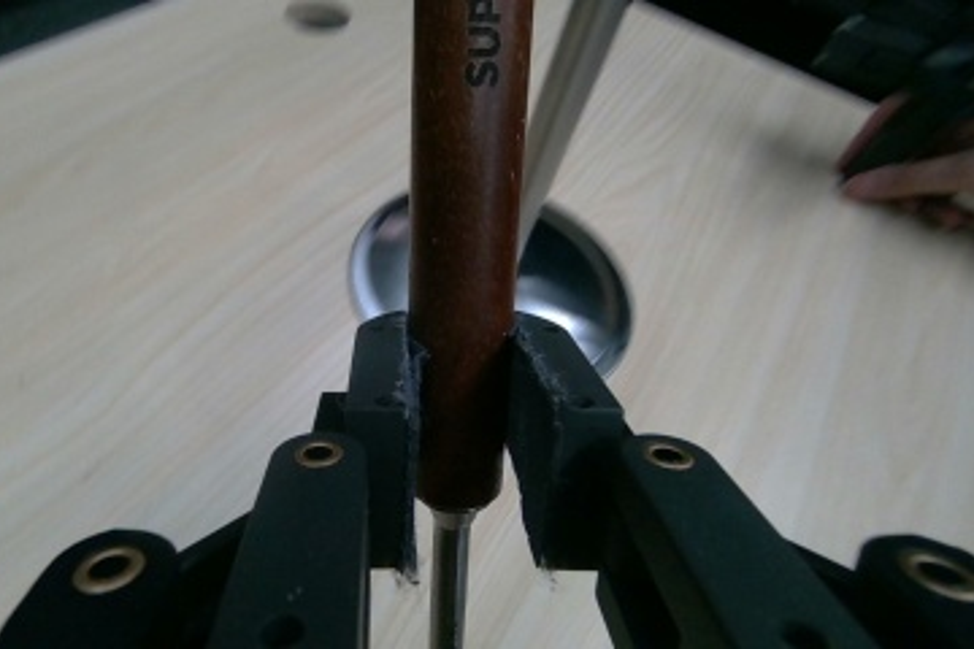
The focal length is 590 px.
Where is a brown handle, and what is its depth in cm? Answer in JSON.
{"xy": [472, 33], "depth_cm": 8.3}
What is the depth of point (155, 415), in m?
0.237
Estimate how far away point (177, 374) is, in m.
0.249
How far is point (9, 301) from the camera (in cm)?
25.9
